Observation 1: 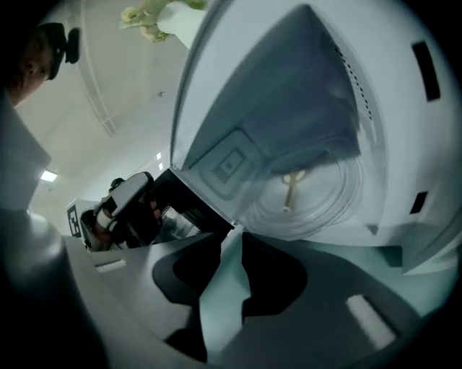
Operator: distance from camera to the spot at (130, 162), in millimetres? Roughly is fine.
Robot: 2368 millimetres.
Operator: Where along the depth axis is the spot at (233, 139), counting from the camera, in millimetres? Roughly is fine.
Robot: 333 millimetres.
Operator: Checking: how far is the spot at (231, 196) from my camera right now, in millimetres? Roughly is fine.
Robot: 299 millimetres.
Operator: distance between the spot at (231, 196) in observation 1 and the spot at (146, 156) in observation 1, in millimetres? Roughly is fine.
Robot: 3436 millimetres.
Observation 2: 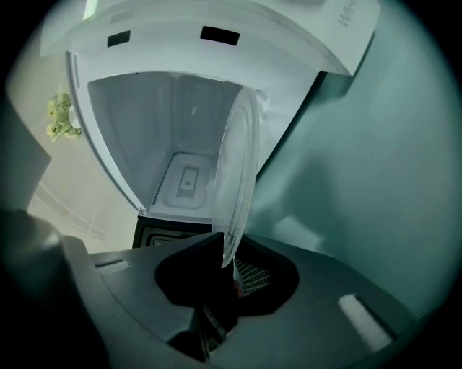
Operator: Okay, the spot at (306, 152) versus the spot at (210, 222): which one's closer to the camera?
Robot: The spot at (306, 152).
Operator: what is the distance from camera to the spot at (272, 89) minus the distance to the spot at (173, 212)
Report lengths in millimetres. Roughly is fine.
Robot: -184 millimetres.
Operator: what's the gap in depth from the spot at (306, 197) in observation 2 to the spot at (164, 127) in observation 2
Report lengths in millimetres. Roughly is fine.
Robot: 176 millimetres.
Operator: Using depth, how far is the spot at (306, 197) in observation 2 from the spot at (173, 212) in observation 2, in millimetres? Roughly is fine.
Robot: 281 millimetres.
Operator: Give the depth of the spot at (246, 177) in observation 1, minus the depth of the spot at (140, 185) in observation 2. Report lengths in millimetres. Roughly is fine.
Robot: 151 millimetres.
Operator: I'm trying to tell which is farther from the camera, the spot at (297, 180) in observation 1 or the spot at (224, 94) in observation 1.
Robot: The spot at (297, 180) in observation 1.
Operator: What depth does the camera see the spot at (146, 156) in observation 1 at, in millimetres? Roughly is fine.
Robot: 2616 millimetres.
